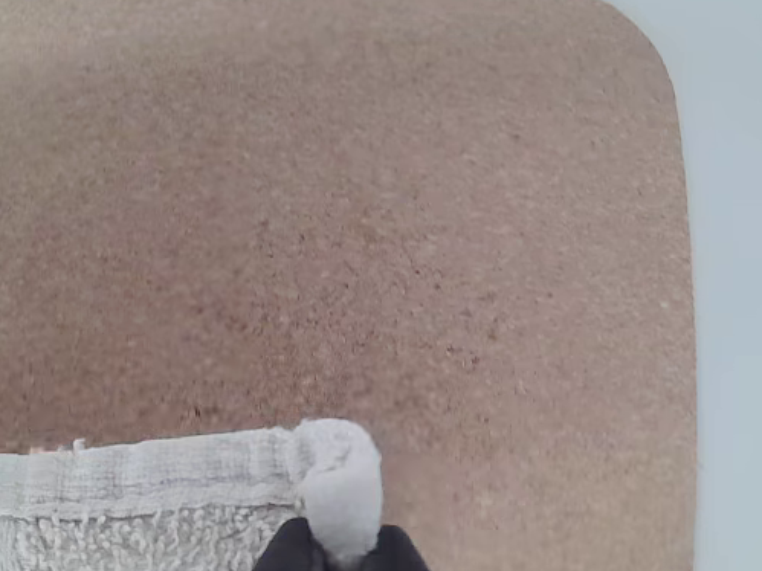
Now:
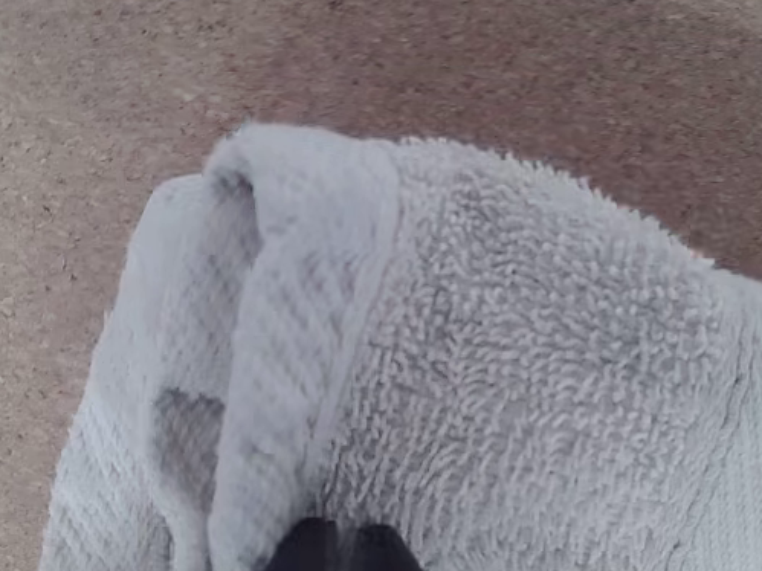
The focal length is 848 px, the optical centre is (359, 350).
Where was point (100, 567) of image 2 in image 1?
out of view
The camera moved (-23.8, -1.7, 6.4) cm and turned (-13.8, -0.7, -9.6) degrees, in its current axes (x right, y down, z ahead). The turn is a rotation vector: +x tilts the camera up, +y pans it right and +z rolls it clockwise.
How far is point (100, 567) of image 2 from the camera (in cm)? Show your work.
In image 1: out of view, so can't triangulate
Depth ≈ 11.4 cm
